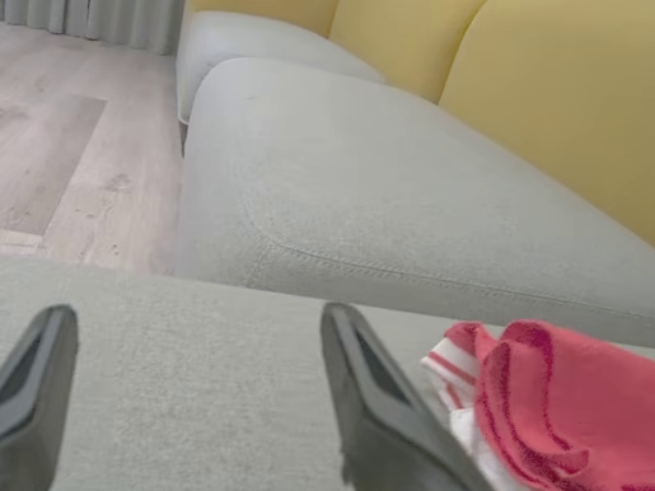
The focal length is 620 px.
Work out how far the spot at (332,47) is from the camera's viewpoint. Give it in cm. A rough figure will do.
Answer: 213 centimetres
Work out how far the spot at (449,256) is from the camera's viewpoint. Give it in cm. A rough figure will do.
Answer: 61 centimetres
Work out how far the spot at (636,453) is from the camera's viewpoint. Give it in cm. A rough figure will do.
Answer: 24 centimetres
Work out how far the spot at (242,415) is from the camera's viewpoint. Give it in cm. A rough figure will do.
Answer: 25 centimetres
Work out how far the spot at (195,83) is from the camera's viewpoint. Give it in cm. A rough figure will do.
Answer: 174 centimetres
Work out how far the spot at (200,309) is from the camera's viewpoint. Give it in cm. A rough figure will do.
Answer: 34 centimetres
